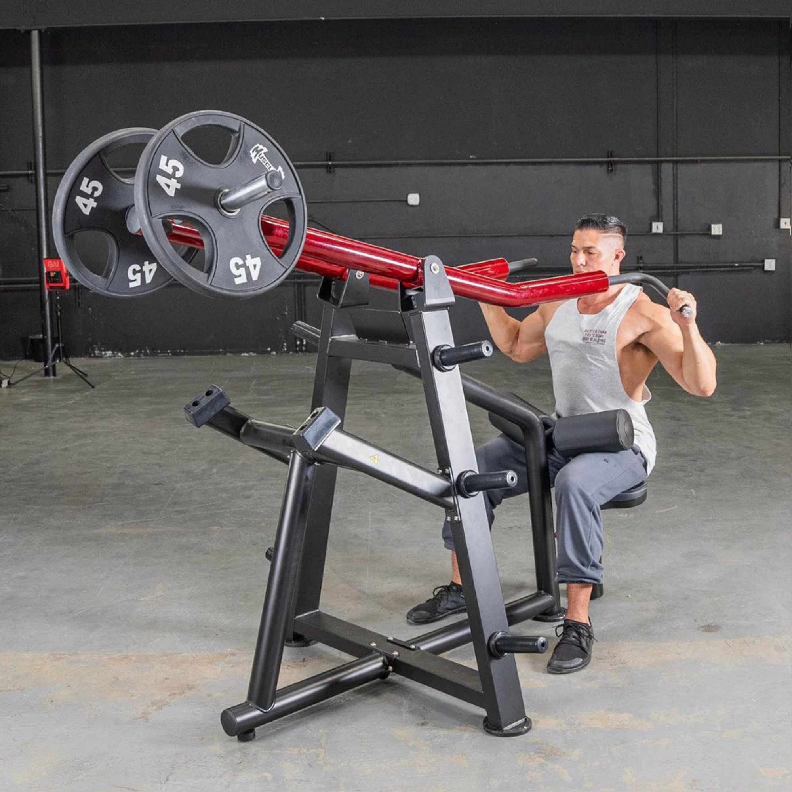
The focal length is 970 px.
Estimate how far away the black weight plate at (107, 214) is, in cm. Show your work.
Edges: (115, 130), (115, 297)
Real span: about 34.5 cm
Span in the image = 297 - 130 = 167 px
Depth = focal length * real span / span in the image = 970 * 34.5 / 167 = 200.4 cm
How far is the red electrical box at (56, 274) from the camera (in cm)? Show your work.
Edges: (56, 258), (56, 290)
Real span: about 25.8 cm
Span in the image = 290 - 258 = 32 px
Depth = focal length * real span / span in the image = 970 * 25.8 / 32 = 782.1 cm
